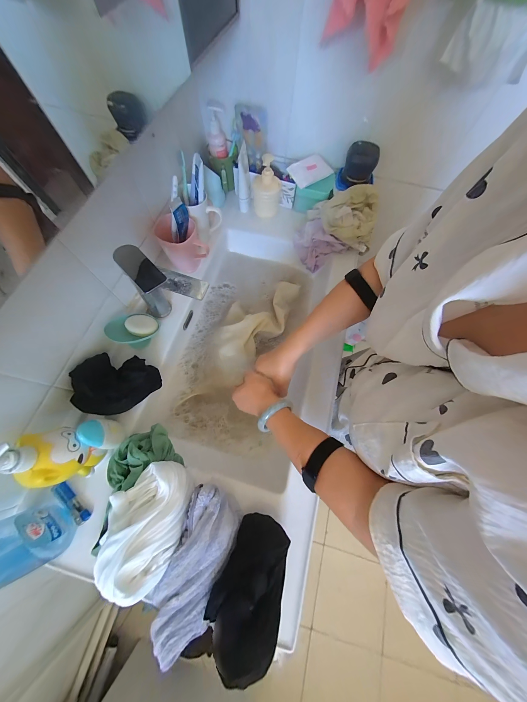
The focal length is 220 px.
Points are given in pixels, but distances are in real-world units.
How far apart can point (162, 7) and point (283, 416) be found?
0.856 m

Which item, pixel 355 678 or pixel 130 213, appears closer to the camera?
pixel 130 213

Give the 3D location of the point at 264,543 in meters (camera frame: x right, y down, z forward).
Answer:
(0.001, 0.293, 0.337)

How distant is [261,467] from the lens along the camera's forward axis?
1.486 ft

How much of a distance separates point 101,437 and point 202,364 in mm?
254

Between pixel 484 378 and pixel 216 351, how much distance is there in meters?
0.514

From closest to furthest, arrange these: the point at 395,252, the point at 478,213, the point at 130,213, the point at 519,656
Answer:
the point at 519,656, the point at 478,213, the point at 395,252, the point at 130,213

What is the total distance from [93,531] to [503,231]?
667 millimetres

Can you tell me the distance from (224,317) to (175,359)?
170 millimetres

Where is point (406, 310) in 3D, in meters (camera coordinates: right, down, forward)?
(0.166, -0.047, 0.257)

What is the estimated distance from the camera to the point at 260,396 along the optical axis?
0.385m

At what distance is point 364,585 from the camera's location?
1.099 m

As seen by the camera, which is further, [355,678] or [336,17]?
[355,678]

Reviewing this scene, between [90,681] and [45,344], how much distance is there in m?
1.215

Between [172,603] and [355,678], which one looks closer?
[172,603]

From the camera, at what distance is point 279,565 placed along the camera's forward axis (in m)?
0.326

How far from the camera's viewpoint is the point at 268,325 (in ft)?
1.889

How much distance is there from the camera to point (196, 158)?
47.0cm

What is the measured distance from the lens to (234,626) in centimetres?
27.0

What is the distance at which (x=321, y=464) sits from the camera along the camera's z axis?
11.84 inches

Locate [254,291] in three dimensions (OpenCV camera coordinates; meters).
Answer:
(-0.028, -0.174, 0.646)

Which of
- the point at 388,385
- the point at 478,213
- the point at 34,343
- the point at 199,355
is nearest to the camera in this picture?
the point at 478,213

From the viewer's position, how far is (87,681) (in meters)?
0.750
